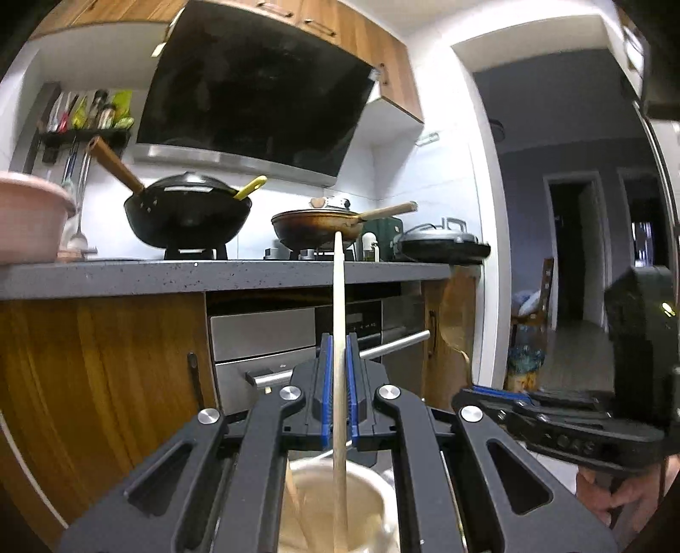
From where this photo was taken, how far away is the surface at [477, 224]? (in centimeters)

99.7 centimeters.

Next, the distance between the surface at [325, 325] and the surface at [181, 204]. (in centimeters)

39.6 centimeters.

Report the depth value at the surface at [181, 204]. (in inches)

18.4 inches.

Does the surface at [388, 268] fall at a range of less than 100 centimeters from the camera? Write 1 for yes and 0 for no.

1

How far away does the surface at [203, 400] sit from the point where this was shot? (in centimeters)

34.7 centimeters.

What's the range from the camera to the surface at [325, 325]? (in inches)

20.2 inches.

